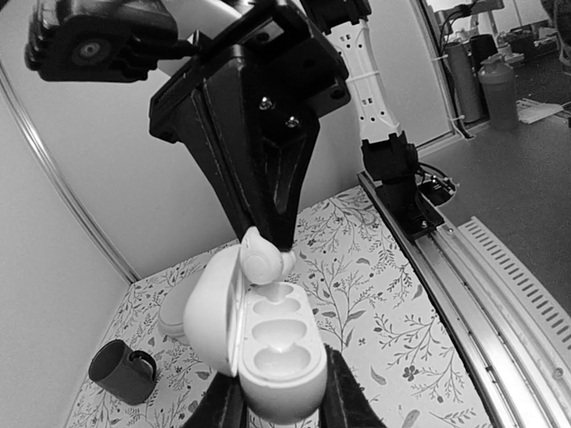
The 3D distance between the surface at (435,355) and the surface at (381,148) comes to thirty-one centimetres.
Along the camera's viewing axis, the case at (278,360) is seven centimetres out.
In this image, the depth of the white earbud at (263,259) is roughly eleven centimetres.
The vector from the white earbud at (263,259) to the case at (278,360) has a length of four centimetres.
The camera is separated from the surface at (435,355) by twenty-eight centimetres.
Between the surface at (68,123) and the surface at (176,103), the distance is seventy-five centimetres.
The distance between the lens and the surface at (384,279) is forty-two centimetres.
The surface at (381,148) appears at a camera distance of forty-six centimetres.
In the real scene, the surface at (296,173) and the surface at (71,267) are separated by seventy-eight centimetres, point to point.
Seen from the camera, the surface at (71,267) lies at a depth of sixty-six centimetres.
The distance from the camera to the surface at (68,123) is sixty-four centimetres.
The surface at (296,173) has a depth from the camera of fourteen centimetres.
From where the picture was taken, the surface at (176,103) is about thirteen centimetres away.
